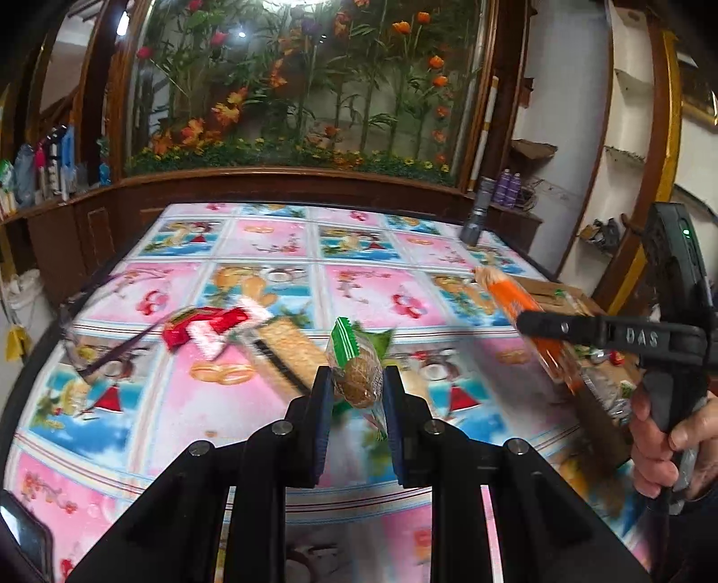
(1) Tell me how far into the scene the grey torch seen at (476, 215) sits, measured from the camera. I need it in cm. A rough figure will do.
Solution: 53 cm
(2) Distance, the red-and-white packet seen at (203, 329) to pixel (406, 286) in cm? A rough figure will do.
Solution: 25 cm
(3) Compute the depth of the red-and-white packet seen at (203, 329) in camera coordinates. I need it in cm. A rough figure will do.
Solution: 21 cm
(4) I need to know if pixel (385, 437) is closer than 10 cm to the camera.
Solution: No
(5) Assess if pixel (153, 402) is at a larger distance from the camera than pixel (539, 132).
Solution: No
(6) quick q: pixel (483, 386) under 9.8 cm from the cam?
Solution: No
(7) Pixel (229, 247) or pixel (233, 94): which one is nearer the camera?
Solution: Pixel (229, 247)
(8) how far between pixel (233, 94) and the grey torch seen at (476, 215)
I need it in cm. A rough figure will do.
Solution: 111 cm
